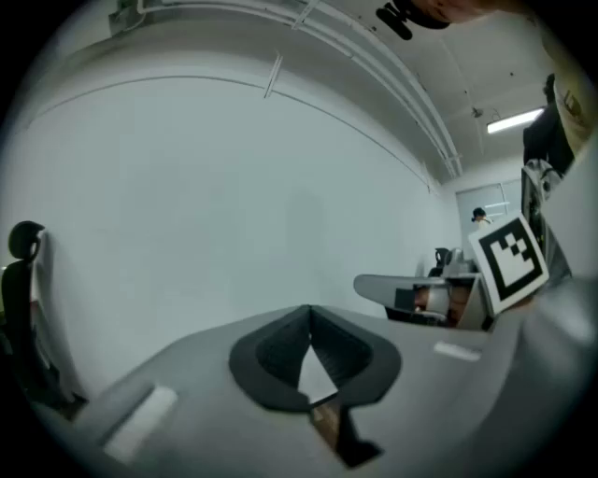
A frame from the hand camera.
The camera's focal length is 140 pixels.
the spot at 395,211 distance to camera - 108.2 centimetres
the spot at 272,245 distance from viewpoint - 60.1 centimetres
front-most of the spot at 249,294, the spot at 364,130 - The spot at 249,294
